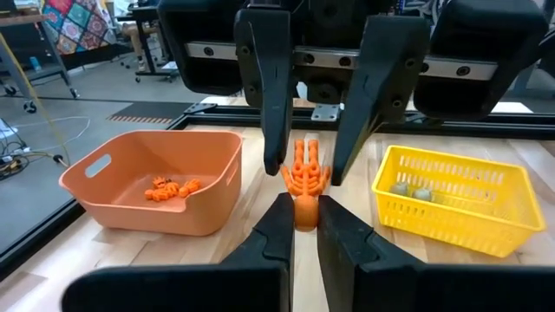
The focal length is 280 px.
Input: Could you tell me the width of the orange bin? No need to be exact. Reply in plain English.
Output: Somewhere near 212 mm.
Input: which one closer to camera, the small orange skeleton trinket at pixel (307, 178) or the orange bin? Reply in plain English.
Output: The small orange skeleton trinket, by the look of it.
